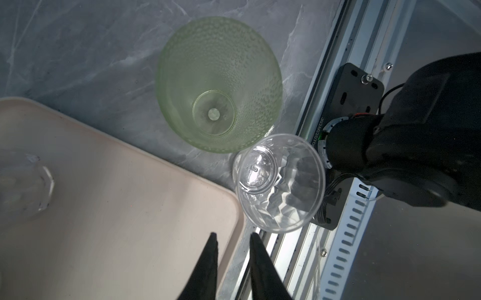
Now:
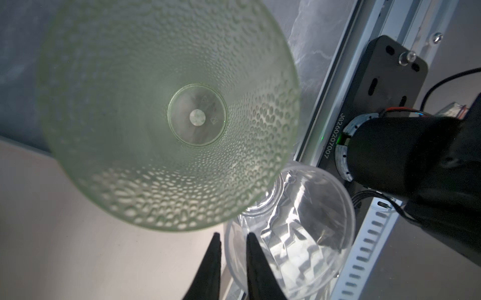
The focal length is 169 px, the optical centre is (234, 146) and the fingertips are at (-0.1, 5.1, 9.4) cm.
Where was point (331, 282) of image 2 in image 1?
[320, 262]
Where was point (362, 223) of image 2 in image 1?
[343, 207]
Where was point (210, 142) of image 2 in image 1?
[222, 133]
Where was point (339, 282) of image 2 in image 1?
[326, 269]
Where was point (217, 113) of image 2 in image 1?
[228, 112]
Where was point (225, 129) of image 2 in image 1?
[234, 123]
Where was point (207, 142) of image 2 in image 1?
[220, 133]
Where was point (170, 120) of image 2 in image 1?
[194, 115]
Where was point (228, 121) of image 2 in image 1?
[236, 118]
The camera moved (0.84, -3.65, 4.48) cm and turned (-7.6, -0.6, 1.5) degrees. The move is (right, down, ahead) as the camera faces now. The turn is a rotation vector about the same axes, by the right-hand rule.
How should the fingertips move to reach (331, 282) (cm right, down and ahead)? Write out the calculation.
Match in image 1: (320, 262)
Lens distortion: small
Without the rotation = (320, 262) rotated by (7.6, 0.6, -1.5) degrees = (318, 230)
Disparity in y = 230 − 282 = -52 px
Pixels from centre = 230 − 146 = 84 px
Depth = (focal length × move down − pixels from centre × move ahead) ÷ disparity = (169 × (-3.65) − 84 × 4.48) ÷ (-52) = (-616.85 − 376.32) ÷ (-52) = -993.17 ÷ (-52) = 19.1 cm
Right of the camera ≈ 11.0 cm
Down from the camera ≈ 14.4 cm
Offset = (right, down, depth) − fingertips = (11.0, 14.4, 19.1) − (-0.1, 5.1, 9.4) = (11.1, 9.3, 9.7) cm
Is that point where the fingertips would close? no
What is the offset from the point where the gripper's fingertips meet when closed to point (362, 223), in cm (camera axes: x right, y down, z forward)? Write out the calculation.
Match in image 1: (343, 207)
Lens distortion: small
Without the rotation = (343, 207) rotated by (7.6, 0.6, -1.5) degrees = (343, 180)
Disparity in y = 180 − 223 = -43 px
Pixels from centre = 180 − 146 = 34 px
Depth = (focal length × move down − pixels from centre × move ahead) ÷ disparity = (169 × (-3.65) − 34 × 4.48) ÷ (-43) = (-616.85 − 152.32) ÷ (-43) = -769.17 ÷ (-43) = 17.9 cm
Right of the camera ≈ 13.6 cm
Down from the camera ≈ 7.6 cm
Offset = (right, down, depth) − fingertips = (13.6, 7.6, 17.9) − (-0.1, 5.1, 9.4) = (13.7, 2.5, 8.5) cm
Is that point where the fingertips would close? no
